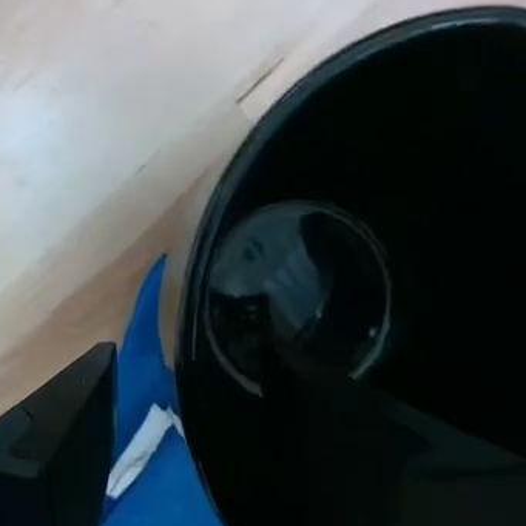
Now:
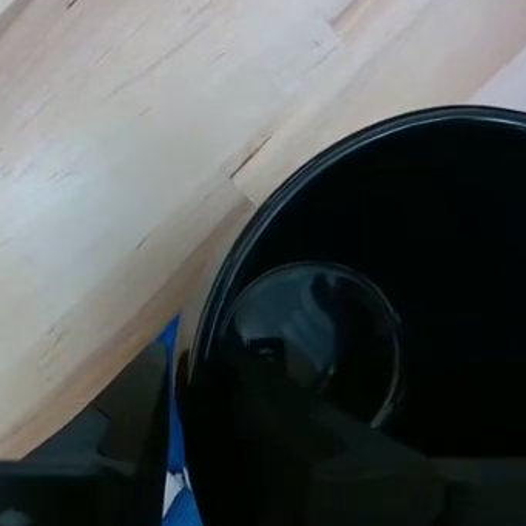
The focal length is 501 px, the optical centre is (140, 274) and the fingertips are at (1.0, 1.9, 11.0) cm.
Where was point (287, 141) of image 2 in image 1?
[303, 62]
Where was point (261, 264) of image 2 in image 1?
[251, 201]
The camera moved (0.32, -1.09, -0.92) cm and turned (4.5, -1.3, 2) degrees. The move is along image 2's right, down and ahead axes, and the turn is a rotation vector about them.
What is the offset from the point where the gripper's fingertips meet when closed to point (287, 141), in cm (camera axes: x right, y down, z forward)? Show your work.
Match in image 1: (303, 62)
Lens distortion: small
Corrected for the turn = (303, 62) rotated by (-4.5, 1.3, -2) degrees = (304, 100)
Shift in y = 100 - 141 = -41 px
Pixels from centre = 100 - 274 = -174 px
Depth = (focal length * move down - pixels from centre * move ahead) / shift = (501 * (-1.09) - (-174) * (-0.92)) / (-41) = (-546.09 - 160.08) / (-41) = -706.17 / (-41) = 17.2 cm
Right of the camera = (x - centre x) * depth / focal length = (287 - 140) * 17.2 / 501 = 5.0 cm
Down from the camera = (y - centre y) * depth / focal length = (141 - 274) * 17.2 / 501 = -4.6 cm
Offset = (right, down, depth) - fingertips = (5.0, -4.6, 17.2) - (1.0, 1.9, 11.0) = (4.0, -6.5, 6.2) cm
Would closing now pinch that exact spot? no
